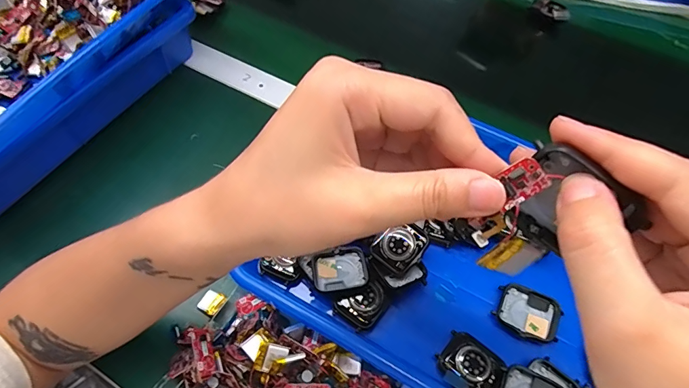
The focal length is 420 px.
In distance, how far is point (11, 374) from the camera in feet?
0.747

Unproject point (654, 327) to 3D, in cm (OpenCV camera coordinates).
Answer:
(9.0, 3.9, 12.3)

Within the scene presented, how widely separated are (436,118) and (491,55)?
3.310 feet

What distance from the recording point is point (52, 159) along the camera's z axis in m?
0.400

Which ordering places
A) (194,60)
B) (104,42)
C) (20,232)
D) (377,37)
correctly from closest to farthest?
1. (104,42)
2. (20,232)
3. (194,60)
4. (377,37)

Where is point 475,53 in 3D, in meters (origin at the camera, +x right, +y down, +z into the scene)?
(0.329, -0.354, 1.079)

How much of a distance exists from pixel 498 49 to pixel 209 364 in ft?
3.312

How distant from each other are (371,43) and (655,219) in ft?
5.919

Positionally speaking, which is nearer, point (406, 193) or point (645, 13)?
point (406, 193)

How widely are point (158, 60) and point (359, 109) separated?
1.253 ft

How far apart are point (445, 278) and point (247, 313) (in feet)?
0.519

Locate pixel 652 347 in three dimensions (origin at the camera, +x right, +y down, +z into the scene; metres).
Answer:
(0.089, 0.045, 0.123)

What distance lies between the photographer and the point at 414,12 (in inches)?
73.38

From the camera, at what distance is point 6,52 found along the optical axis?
0.414 m

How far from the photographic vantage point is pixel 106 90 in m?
0.407

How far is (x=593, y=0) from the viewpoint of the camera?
593mm

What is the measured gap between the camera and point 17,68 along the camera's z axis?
1.327ft

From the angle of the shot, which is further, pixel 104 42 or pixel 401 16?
pixel 401 16

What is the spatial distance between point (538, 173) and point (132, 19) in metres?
0.391

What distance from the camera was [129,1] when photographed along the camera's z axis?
395 millimetres

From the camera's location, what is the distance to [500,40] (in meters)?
1.029

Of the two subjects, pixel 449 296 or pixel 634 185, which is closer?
pixel 634 185

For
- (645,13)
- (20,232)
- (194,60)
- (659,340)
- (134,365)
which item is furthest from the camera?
(645,13)
